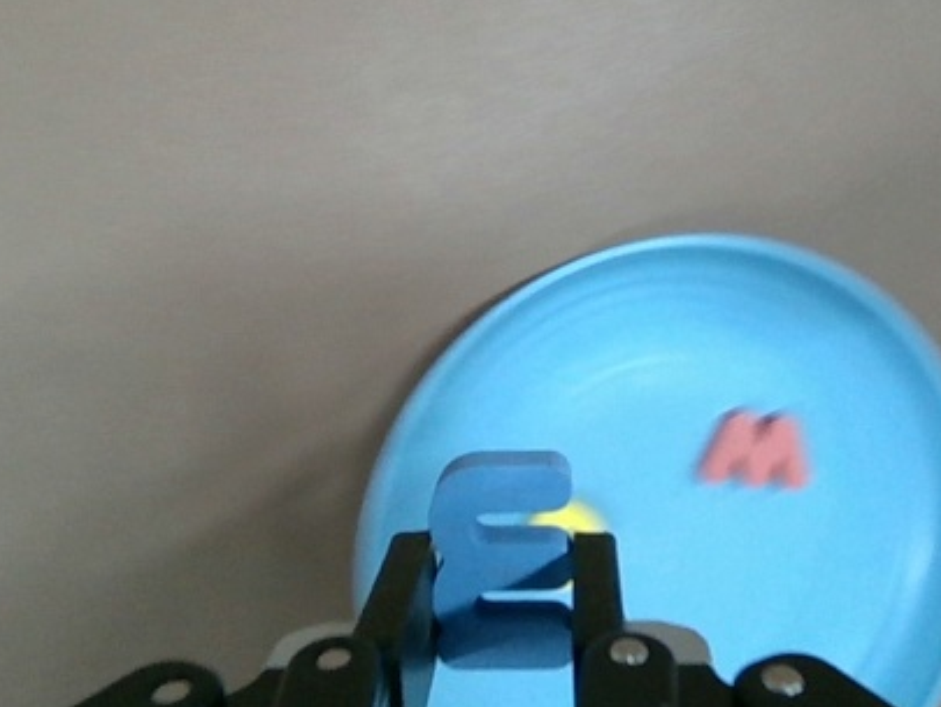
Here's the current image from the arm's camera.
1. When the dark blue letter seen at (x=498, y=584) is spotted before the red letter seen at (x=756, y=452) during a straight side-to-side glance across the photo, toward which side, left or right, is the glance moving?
right
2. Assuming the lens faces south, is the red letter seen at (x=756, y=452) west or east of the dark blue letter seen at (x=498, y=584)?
west
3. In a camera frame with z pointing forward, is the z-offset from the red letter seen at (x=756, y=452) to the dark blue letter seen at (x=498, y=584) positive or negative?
negative
